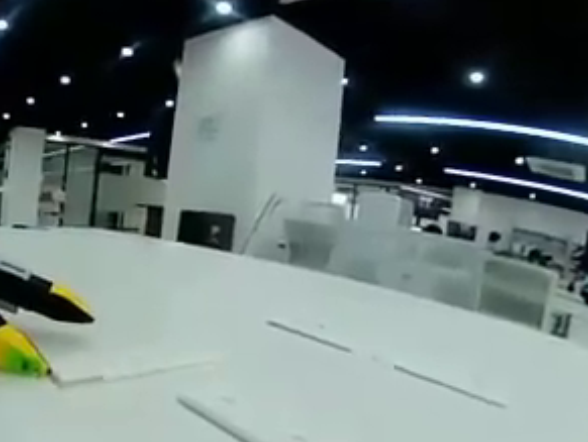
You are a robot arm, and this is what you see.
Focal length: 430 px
Behind the spot at <245, 51>, at a greater camera distance, sits the spot at <71, 142>, by 6.7 ft.
From the viewpoint of this photo, the spot at <174, 384> is 0.9 ft away.
In camera coordinates, the spot at <407, 368> has a depth of 1.3 ft.
The spot at <239, 81> has a depth from the camera of 10.1 ft.
The range from the camera to the spot at <59, 350> is 1.0 ft.
distance from the spot at <245, 51> to the spot at <174, 384> is roughly 10.3 ft
